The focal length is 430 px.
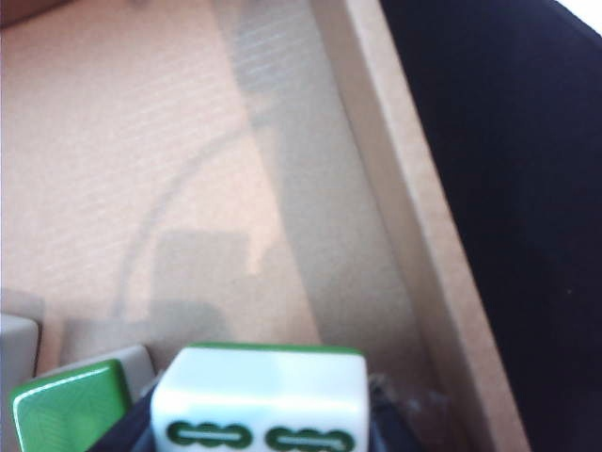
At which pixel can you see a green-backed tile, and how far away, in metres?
(68, 406), 0.113 metres

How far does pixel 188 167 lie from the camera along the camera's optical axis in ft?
0.44

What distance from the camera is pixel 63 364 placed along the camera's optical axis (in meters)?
0.14

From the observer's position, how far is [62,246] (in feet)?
0.45

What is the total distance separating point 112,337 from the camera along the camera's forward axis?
5.33 inches

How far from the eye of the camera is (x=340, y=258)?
13.0cm

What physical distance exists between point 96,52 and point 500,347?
15.5cm

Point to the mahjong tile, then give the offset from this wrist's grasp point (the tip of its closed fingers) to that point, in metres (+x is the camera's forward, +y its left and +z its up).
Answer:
(259, 400), offset (-0.020, 0.000, 0.007)

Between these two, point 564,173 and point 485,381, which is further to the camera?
point 564,173

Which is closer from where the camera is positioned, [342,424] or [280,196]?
[342,424]

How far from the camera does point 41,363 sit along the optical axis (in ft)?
0.45

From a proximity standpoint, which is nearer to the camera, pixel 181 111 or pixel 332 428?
pixel 332 428

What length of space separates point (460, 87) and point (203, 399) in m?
0.11

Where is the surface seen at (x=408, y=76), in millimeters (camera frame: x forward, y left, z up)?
(130, -30, 46)

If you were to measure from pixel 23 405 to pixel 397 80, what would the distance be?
0.12 m

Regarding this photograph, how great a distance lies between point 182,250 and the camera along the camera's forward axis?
0.439ft

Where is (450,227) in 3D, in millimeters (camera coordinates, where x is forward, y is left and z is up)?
(67, -22, 0)

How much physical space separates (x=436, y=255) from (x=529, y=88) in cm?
8.7

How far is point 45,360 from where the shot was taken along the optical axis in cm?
13.8
